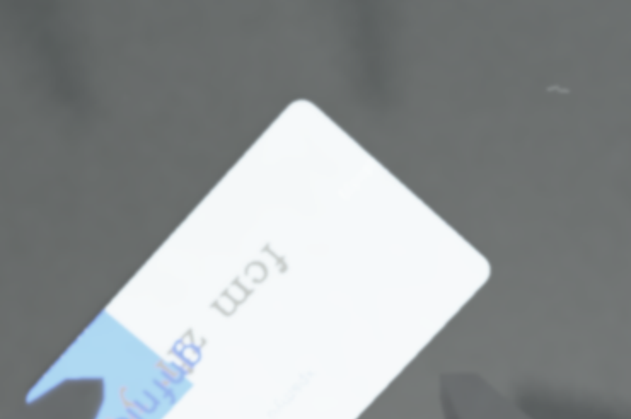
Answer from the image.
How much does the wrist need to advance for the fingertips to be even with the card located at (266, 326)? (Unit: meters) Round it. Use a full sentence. For the fingertips to be even with the card located at (266, 326), the arm must advance 0.04 m.
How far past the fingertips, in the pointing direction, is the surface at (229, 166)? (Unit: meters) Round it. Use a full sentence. The approach-axis offset between the TCP and the surface at (229, 166) is 0.04 m.
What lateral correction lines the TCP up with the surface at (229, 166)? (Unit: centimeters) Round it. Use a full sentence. The left-right offset of the surface at (229, 166) with respect to the end effector is 1 cm to the left.
